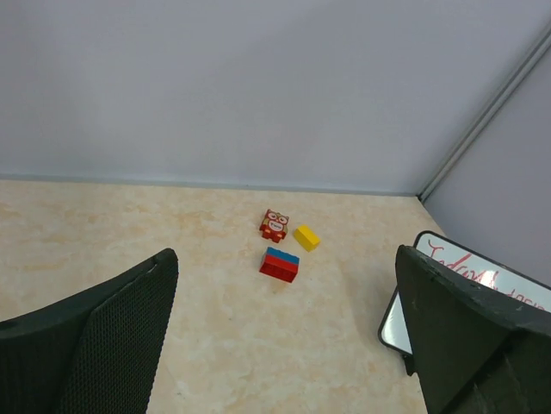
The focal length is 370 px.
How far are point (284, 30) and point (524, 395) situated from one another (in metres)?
0.657

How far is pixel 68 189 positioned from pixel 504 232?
97.0 centimetres

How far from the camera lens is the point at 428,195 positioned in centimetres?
110.7

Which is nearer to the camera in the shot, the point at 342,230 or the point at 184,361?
the point at 184,361

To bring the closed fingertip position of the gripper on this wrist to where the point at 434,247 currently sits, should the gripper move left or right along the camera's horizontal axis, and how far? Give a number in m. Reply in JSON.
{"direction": "right", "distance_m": 0.271}

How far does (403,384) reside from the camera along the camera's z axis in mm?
609

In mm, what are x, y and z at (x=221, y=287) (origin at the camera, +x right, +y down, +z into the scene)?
(-90, 134, 625)

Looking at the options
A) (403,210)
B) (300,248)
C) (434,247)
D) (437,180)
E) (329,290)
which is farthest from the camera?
(437,180)

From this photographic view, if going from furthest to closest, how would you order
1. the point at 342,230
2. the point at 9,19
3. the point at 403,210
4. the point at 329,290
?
the point at 403,210 > the point at 342,230 > the point at 329,290 > the point at 9,19

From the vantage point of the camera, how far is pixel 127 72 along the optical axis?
1.972ft

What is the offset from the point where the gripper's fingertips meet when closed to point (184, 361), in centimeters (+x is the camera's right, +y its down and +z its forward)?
(-13.1, 19.5, 37.0)

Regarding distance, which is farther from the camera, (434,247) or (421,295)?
(434,247)

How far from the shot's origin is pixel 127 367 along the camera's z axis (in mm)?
103

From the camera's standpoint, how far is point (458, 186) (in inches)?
40.20

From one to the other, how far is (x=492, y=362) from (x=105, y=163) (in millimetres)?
735

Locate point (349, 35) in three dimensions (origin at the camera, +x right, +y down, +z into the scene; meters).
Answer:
(0.136, -0.313, 0.675)

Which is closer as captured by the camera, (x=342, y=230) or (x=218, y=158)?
(x=218, y=158)

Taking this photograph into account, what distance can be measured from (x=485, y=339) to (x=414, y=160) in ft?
3.242

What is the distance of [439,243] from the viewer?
636 millimetres

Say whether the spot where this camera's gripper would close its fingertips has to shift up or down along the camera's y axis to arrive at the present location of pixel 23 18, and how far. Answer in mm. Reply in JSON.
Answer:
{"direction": "up", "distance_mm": 273}

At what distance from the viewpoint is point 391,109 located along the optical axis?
83.8 cm

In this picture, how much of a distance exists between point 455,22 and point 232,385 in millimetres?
772

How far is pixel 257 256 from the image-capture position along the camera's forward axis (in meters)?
0.702

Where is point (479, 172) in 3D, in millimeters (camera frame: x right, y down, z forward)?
(540, -92, 965)

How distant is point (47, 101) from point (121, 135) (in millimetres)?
123

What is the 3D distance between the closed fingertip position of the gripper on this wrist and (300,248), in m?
0.609

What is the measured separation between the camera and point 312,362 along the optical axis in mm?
581
